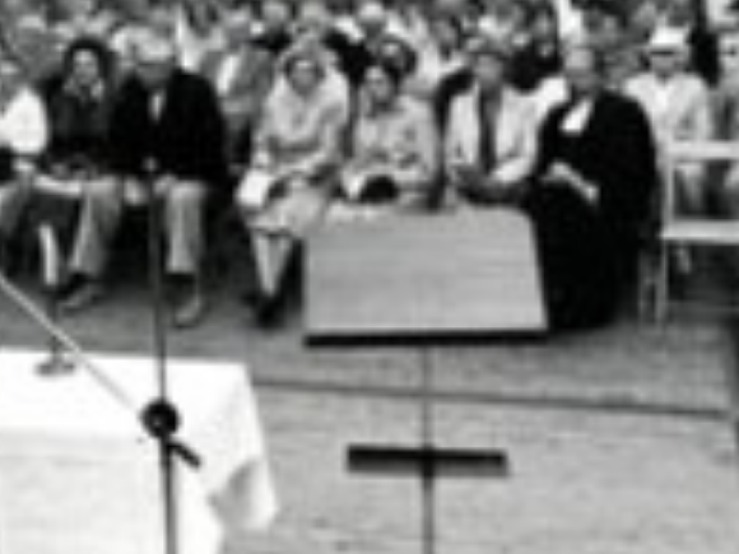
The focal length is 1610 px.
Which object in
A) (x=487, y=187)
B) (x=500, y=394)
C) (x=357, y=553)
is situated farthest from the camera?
(x=487, y=187)

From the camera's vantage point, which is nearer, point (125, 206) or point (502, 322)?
point (502, 322)

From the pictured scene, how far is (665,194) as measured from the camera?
760cm

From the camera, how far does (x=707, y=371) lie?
685 centimetres

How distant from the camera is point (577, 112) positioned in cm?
765

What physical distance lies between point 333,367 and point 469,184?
51.6 inches

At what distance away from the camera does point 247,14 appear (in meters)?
11.6

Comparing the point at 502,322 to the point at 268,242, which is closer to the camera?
the point at 502,322

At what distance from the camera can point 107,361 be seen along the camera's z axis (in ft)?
14.0

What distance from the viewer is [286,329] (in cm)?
761

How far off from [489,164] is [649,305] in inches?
40.1

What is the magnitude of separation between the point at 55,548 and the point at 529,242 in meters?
1.41

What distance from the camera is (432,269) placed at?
13.1 feet

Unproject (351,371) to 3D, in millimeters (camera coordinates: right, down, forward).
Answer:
(-80, 407, 6965)

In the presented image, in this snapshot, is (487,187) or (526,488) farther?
(487,187)

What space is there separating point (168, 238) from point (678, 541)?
11.6 feet

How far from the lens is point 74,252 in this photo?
7960 millimetres

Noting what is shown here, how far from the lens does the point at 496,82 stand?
786 centimetres

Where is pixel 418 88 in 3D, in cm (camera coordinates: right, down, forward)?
(25, -97, 830)

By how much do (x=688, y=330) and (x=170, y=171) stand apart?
2.58m

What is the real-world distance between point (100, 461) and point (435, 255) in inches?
38.4

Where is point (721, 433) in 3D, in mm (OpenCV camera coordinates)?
(1311, 585, 6099)

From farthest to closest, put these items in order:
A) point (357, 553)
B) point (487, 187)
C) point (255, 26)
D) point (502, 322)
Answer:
point (255, 26), point (487, 187), point (357, 553), point (502, 322)
